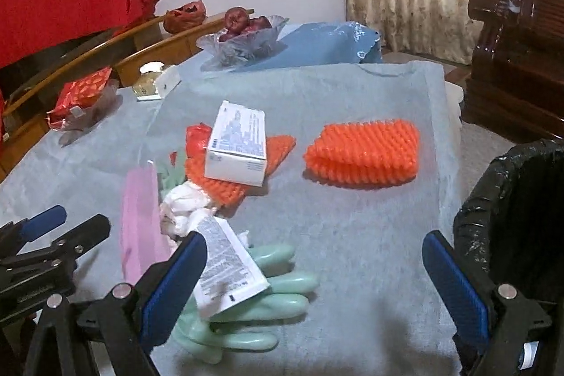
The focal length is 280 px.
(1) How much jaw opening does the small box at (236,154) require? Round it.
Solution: 2 in
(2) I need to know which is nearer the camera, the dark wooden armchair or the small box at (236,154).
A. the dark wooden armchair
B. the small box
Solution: B
